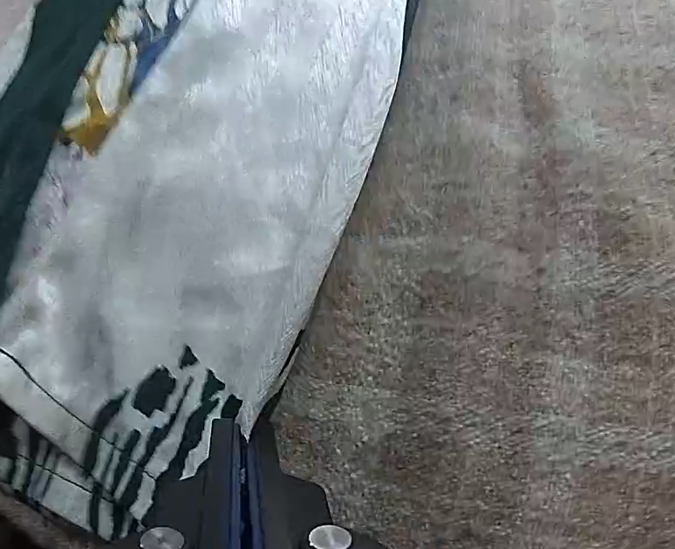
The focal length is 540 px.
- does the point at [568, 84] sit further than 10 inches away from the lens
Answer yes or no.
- No
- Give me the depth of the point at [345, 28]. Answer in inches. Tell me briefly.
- It's about 7.2 inches away.
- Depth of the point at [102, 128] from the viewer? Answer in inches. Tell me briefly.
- 8.0 inches or so.
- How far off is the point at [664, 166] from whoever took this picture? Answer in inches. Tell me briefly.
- That's 5.0 inches.
